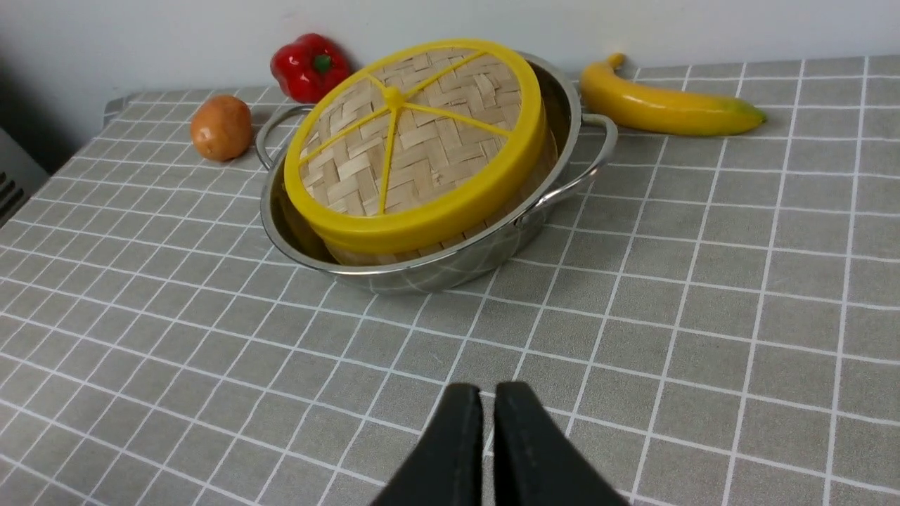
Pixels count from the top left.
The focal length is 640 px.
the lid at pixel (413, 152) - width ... 8.7 inches
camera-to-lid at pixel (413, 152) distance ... 19.8 inches
